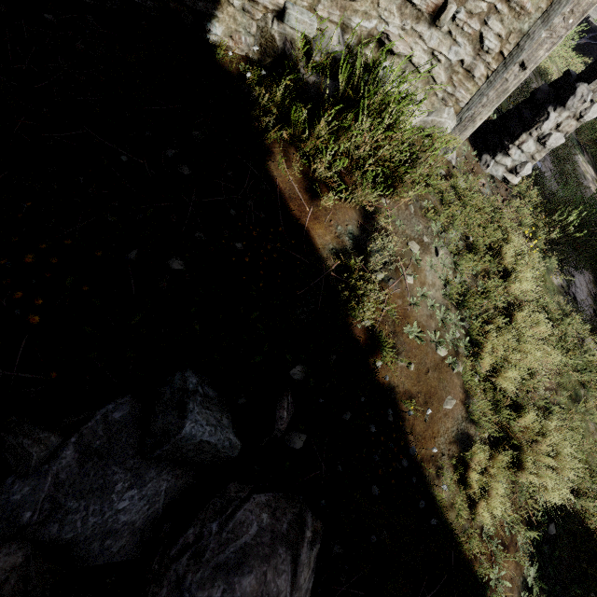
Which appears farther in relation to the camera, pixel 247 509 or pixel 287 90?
pixel 287 90

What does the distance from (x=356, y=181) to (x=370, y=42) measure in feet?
4.53

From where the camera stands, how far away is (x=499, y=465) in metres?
2.79

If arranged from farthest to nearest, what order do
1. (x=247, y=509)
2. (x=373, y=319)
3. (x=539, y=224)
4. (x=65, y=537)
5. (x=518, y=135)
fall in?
(x=539, y=224) → (x=518, y=135) → (x=373, y=319) → (x=247, y=509) → (x=65, y=537)

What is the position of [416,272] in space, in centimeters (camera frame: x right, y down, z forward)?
(125, -27, 316)

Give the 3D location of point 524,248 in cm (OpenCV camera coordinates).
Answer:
(307, -68, 405)

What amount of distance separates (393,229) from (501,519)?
2.88 meters

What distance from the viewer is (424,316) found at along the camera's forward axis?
3043 mm

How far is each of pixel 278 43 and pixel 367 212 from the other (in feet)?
5.83

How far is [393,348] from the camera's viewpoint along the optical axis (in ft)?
9.01

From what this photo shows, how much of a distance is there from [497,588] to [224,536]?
8.38 feet

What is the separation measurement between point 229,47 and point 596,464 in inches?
251

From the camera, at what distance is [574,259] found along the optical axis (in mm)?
4707

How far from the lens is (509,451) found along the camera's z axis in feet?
9.40

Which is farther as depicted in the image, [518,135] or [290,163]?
[518,135]

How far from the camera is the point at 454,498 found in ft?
8.54

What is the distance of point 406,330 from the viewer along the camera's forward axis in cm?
283

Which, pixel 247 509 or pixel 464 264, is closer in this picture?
pixel 247 509

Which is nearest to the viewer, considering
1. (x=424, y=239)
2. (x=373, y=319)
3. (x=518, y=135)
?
(x=373, y=319)

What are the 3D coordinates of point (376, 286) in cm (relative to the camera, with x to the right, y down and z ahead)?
(73, -11, 281)

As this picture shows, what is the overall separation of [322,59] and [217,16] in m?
1.01

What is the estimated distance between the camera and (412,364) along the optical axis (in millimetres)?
2760

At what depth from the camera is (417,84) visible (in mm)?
3455
